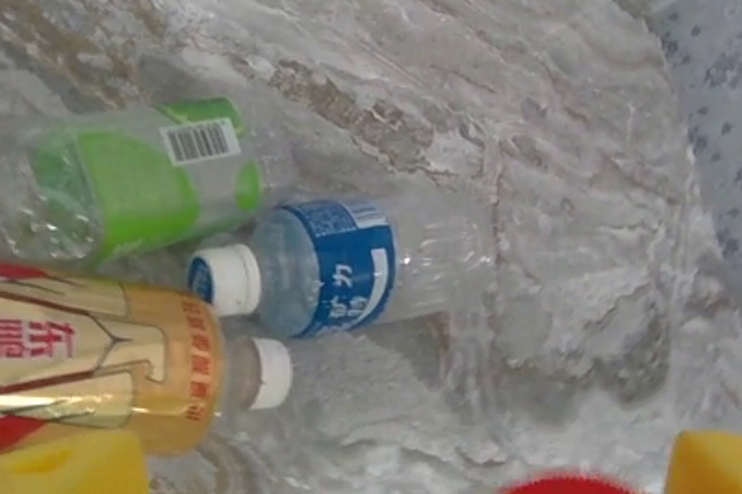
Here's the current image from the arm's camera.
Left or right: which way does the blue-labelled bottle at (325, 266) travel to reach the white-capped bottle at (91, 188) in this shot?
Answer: left
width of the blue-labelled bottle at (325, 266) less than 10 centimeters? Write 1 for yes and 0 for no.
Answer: 1
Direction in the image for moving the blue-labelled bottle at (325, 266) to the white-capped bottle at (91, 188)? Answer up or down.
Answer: up
